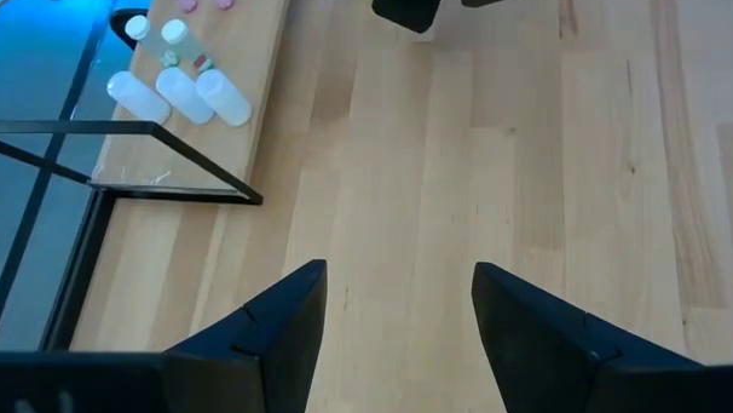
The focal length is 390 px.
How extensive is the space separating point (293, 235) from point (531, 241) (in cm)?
24.7

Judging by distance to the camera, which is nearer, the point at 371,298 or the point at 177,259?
the point at 371,298

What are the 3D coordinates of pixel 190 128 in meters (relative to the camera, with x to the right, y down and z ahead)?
(-0.201, -0.088, 0.446)

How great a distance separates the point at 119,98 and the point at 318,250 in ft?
0.864

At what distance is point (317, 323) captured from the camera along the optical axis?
0.094m

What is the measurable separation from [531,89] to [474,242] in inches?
7.31

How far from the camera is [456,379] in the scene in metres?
0.355

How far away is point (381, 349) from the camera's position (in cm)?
37.6

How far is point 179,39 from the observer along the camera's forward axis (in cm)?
42.5

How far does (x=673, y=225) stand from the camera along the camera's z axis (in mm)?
361

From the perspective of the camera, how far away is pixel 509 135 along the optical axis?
420 millimetres

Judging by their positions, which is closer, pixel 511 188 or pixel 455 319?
pixel 455 319

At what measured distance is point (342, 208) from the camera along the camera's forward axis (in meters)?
0.430

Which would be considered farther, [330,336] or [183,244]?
[183,244]

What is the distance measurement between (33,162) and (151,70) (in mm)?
165

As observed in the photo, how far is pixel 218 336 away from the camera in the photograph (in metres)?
0.064

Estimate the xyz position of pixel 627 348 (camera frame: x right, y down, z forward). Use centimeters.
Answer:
(4.0, 2.2, 6.0)

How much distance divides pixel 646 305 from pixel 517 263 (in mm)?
115

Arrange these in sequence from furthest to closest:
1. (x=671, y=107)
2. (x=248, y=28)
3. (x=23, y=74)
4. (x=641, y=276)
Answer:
(x=23, y=74) > (x=248, y=28) > (x=671, y=107) > (x=641, y=276)

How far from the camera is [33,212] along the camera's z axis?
5.011ft

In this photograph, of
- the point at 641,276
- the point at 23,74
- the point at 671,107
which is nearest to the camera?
the point at 641,276

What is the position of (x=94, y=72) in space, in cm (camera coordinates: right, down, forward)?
(-118.3, -58.4, 169.4)

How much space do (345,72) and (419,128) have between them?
125 mm
